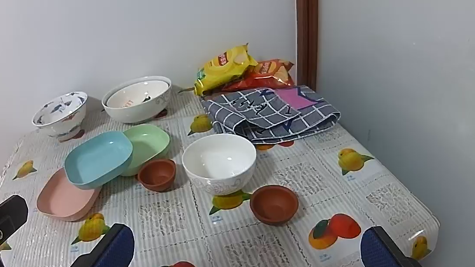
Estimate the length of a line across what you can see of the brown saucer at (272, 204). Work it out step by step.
Actual size: about 7.2 cm
Edges: (250, 205), (298, 205)
Apparent size = 298 - 250 = 48 px
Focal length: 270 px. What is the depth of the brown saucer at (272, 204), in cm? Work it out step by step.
Depth = focal length * actual size / apparent size = 270 * 7.2 / 48 = 40.5 cm
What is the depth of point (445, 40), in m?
0.365
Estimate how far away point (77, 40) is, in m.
0.607
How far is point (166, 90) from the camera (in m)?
0.636
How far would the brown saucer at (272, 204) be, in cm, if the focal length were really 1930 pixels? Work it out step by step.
Depth = focal length * actual size / apparent size = 1930 * 7.2 / 48 = 289.5 cm
